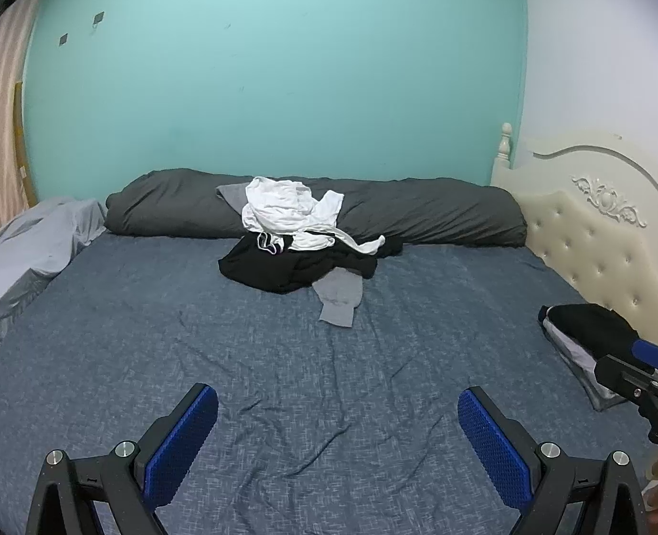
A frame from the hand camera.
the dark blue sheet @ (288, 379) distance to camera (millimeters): 508
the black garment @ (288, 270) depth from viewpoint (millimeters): 764
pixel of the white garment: (288, 211)
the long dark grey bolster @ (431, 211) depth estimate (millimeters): 1059
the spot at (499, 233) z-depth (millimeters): 1056
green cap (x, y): not visible
